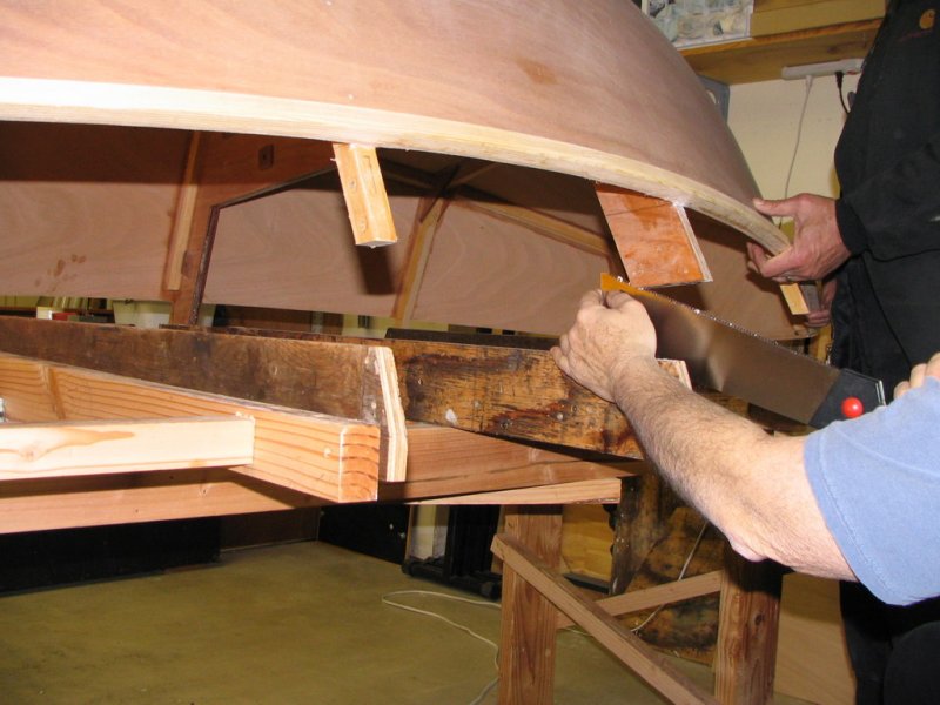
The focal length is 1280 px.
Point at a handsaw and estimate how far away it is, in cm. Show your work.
Location: (753, 363)
Opposite edges: (601, 288), (873, 408)
Size in the image = √((873 - 601)² + (408 - 288)²) = 297 px
Physical size ≈ 36.8 cm
Distance = focal length · physical size / size in the image = 1280 · 36.8 / 297 = 158.6 cm
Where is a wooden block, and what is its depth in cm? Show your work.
Location: (652, 239)
Opposite edges: (598, 183), (696, 282)
Size in the image = √((696 - 598)² + (282 - 183)²) = 139 px
Physical size ≈ 18.6 cm
Distance = focal length · physical size / size in the image = 1280 · 18.6 / 139 = 171.3 cm
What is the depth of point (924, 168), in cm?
176.7
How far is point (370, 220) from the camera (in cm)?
136.9
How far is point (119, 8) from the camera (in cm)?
135.5
